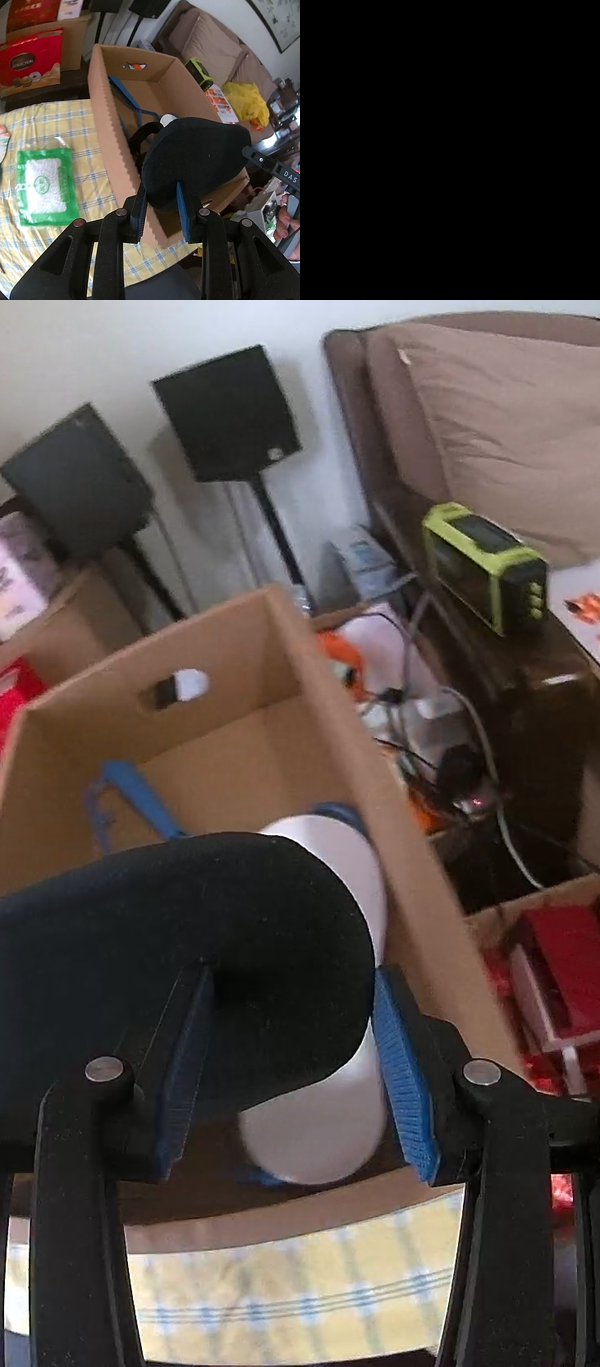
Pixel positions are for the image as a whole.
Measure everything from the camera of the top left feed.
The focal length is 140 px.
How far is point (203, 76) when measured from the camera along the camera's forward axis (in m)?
0.490

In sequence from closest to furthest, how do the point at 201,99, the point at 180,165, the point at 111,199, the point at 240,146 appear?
1. the point at 180,165
2. the point at 240,146
3. the point at 111,199
4. the point at 201,99

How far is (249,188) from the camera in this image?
42.70 inches

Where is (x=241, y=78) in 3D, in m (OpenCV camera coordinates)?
(0.858, -0.686, 1.031)

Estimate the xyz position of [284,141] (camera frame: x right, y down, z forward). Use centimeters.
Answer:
(263.5, -17.3, 187.3)

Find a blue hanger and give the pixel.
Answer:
(126, 97)

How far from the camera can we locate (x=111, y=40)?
2.443 ft

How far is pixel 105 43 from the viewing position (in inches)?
29.67

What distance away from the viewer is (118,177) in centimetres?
19.2

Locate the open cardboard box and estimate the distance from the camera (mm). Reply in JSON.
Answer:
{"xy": [108, 120], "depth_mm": 182}

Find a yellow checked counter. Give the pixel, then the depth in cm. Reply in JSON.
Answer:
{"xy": [48, 120], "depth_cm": 24.2}

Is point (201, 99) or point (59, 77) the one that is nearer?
point (201, 99)

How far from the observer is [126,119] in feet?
1.039

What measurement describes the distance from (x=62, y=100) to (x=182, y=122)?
0.629 m

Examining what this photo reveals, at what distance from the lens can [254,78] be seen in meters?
1.060

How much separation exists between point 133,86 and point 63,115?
0.210m

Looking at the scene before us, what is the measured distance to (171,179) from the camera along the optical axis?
0.117m

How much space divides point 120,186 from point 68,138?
15.3 cm

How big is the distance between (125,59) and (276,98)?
110.17 inches

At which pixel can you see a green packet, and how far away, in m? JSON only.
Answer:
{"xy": [46, 182], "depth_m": 0.189}
